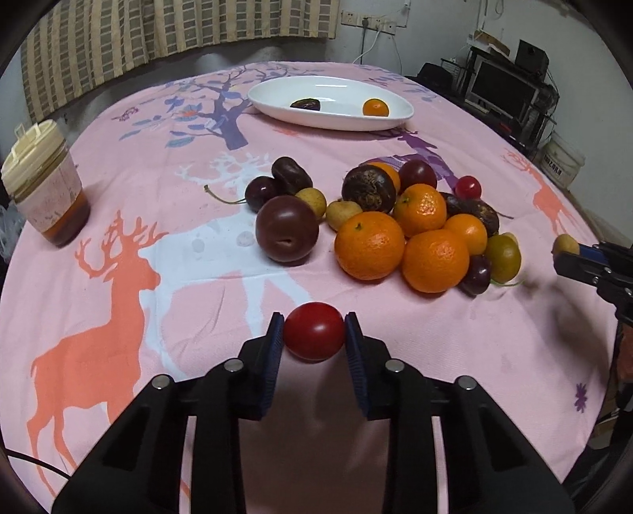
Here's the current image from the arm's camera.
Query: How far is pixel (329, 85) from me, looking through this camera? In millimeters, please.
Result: 382 mm
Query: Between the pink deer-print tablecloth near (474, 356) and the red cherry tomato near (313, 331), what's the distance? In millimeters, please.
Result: 109 mm
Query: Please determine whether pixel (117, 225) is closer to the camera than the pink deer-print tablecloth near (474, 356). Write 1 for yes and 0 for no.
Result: 0
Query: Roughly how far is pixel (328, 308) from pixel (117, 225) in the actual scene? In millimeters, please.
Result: 197 mm
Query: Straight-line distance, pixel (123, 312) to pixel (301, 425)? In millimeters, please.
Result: 131 mm
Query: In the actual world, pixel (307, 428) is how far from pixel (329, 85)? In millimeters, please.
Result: 506 mm
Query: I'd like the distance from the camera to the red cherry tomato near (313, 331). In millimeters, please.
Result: 108 mm
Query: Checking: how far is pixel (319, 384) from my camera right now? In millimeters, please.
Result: 114 mm
